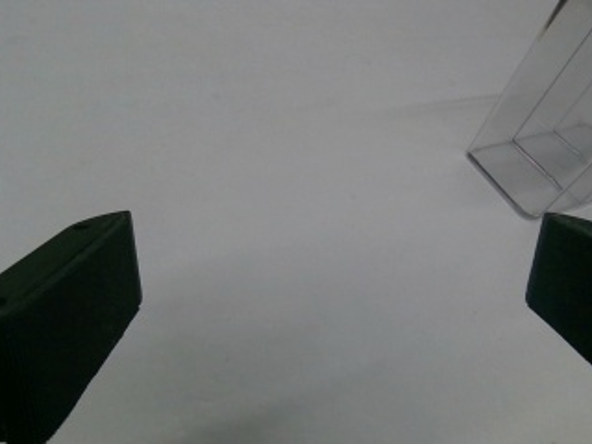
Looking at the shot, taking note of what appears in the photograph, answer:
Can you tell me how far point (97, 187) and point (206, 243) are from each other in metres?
0.059

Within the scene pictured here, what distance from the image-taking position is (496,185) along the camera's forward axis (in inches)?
9.24

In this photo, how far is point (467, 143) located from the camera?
256 mm

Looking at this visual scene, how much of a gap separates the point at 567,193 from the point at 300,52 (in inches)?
7.66

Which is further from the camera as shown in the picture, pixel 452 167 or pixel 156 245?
pixel 452 167

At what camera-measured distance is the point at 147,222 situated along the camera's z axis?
18.0 centimetres

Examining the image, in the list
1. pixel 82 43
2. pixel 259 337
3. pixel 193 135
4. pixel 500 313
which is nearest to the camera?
pixel 259 337

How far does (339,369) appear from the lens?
0.502 feet

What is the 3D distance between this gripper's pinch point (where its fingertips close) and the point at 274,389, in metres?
0.071

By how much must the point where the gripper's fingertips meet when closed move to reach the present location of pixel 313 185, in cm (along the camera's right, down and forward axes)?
(-0.4, -2.1, 9.9)

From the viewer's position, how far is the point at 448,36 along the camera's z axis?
34.6cm

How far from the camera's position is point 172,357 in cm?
14.6

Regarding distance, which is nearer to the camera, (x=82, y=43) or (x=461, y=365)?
(x=461, y=365)

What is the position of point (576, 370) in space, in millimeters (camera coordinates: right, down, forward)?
(120, 64, 167)

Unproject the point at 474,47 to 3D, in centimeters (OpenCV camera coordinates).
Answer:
(15.4, -15.1, 34.1)

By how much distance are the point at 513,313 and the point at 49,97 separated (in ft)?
0.855

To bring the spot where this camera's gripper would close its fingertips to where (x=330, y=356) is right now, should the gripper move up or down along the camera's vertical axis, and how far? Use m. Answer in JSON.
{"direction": "down", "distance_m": 0.050}

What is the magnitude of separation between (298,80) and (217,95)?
57mm

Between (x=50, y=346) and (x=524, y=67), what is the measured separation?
0.230m

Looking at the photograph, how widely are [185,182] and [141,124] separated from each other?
0.048m

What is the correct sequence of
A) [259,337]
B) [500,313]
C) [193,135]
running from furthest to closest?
[193,135], [500,313], [259,337]

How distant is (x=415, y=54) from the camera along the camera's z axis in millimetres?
315

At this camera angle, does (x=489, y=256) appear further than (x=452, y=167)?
No

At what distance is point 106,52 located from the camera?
0.829 ft

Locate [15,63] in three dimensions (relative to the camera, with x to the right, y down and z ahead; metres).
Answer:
(-0.160, -0.090, 0.232)

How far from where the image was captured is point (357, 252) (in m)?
0.188

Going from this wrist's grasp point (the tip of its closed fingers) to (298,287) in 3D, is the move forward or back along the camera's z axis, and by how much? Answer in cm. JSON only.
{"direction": "forward", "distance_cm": 6.1}
